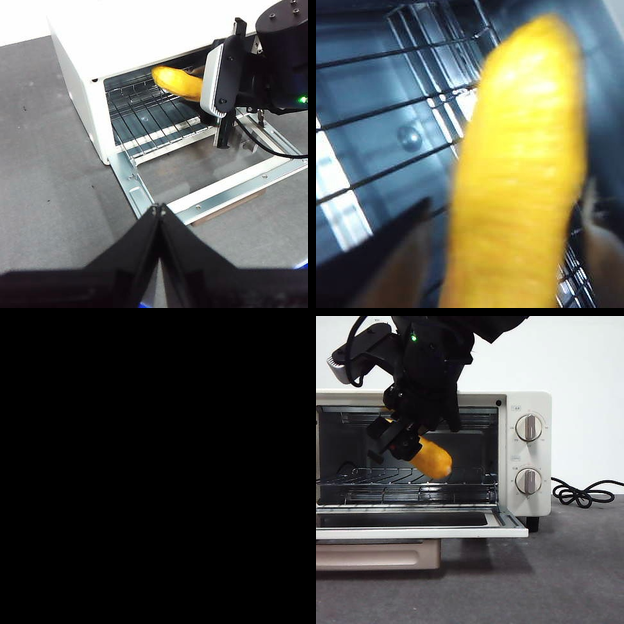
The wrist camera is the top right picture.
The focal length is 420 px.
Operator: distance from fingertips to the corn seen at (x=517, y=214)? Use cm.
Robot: 1.8 cm in a straight line.
